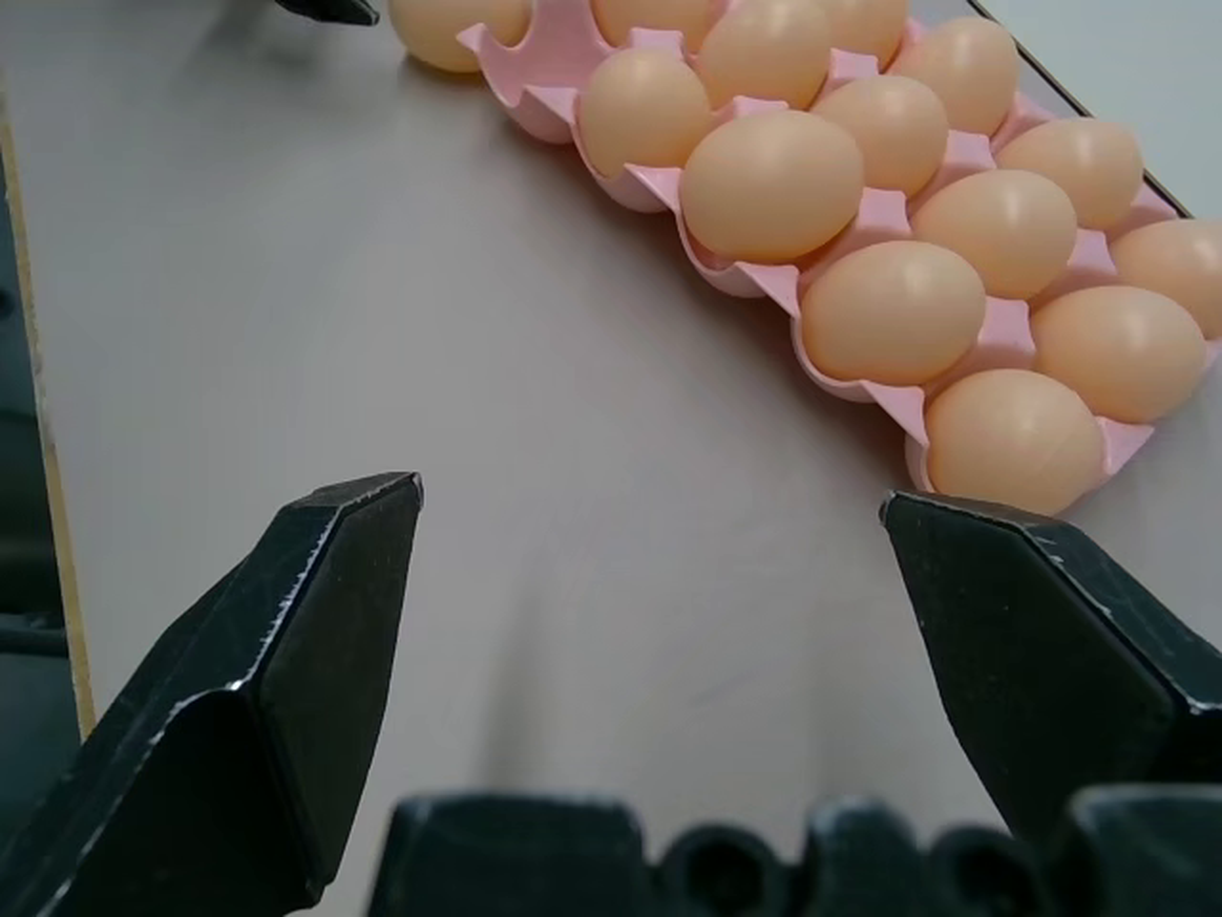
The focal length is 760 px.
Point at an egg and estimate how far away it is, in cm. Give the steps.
Location: (770, 190)
Opposite edges: (680, 187), (862, 187)
Apparent span = 862 - 680 = 182 px
True span ≈ 4.8 cm
Distance from the camera = focal length × true span / apparent span = 760 × 4.8 / 182 = 20.0 cm
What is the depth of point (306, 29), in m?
0.28
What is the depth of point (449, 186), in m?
0.25
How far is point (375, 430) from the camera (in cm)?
20.0
